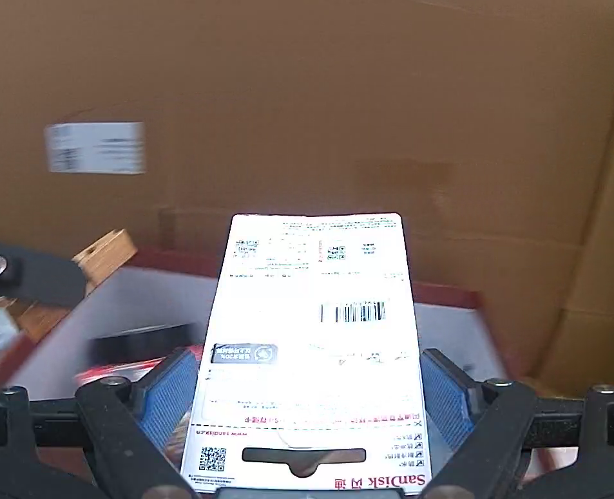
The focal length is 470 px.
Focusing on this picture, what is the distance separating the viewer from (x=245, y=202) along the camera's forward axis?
1.139 feet

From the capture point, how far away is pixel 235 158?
0.333m

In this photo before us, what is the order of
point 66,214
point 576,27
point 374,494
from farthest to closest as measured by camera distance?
point 66,214 → point 576,27 → point 374,494

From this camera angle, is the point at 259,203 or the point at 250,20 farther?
the point at 259,203

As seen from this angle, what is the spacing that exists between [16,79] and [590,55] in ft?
1.424

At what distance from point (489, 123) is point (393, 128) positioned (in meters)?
0.069

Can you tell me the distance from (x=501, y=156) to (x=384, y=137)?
0.284 ft

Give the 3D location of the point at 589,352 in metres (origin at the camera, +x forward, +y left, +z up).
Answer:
(0.383, -0.259, -0.095)

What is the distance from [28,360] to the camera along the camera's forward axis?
234 millimetres

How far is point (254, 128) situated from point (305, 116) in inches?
1.41

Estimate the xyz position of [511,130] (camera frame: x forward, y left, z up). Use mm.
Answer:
(313, -145, 84)

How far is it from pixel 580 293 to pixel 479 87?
196mm

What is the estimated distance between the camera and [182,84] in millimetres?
312

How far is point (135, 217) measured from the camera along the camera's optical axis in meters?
0.358

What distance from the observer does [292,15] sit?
288mm

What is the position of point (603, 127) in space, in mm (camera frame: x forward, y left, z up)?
(304, -221, 91)

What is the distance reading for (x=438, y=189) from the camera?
13.19 inches

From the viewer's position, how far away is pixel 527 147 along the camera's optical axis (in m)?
0.317

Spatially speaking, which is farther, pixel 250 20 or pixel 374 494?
pixel 250 20

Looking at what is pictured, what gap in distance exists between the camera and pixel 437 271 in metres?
0.363

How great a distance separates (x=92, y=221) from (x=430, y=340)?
0.925 feet

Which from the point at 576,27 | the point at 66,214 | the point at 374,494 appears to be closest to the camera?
the point at 374,494

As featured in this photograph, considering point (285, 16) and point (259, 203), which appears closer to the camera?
point (285, 16)
